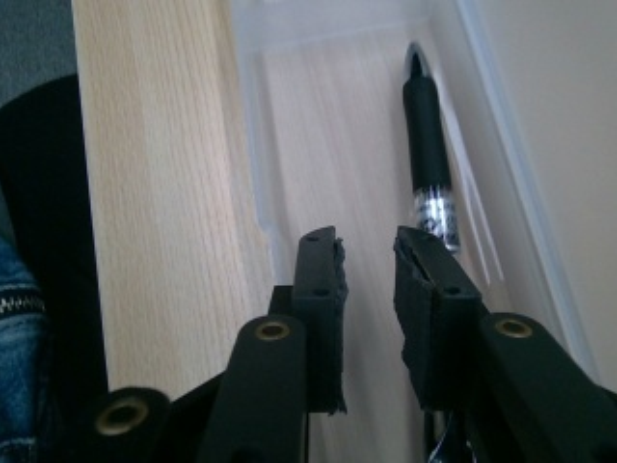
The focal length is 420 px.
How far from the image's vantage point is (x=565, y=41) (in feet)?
0.474

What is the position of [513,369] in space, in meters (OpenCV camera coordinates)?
(0.030, 0.020, 0.059)

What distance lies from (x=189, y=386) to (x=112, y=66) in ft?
0.391

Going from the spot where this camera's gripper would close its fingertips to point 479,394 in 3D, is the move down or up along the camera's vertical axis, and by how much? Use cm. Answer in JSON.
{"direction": "down", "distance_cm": 2.1}

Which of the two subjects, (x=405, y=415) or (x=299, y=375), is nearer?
(x=299, y=375)

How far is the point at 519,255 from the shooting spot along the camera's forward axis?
12.5 cm

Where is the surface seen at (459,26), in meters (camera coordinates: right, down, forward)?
(0.056, -0.076, 0.151)

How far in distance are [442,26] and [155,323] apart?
14.3 cm

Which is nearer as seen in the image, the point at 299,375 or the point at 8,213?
the point at 299,375

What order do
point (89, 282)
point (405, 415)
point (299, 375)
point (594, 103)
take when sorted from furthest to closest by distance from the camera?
point (89, 282), point (594, 103), point (405, 415), point (299, 375)

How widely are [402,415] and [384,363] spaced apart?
15 millimetres

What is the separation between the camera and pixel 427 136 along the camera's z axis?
0.128 m

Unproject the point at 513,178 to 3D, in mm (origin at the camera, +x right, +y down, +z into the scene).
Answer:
(67, -17, 132)

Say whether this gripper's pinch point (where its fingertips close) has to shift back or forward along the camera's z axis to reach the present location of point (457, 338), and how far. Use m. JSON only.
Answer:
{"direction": "back", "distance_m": 0.039}

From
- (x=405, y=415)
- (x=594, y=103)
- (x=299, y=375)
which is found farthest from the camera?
(x=594, y=103)

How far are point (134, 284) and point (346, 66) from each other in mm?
104

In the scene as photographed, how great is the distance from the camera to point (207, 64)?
156mm

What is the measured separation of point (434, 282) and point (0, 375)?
6.36 inches

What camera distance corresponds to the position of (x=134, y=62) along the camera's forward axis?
160mm

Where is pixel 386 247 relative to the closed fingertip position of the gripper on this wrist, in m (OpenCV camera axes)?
(0.009, -0.001, 0.018)

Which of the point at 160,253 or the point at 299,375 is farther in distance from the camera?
the point at 160,253

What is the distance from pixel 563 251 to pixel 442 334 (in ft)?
0.249

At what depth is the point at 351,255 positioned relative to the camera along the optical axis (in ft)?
0.429

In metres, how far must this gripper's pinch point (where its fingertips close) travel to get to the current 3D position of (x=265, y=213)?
0.041

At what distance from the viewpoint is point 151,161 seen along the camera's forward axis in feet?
0.482

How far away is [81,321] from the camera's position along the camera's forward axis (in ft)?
0.635

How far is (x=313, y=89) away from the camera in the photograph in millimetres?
149
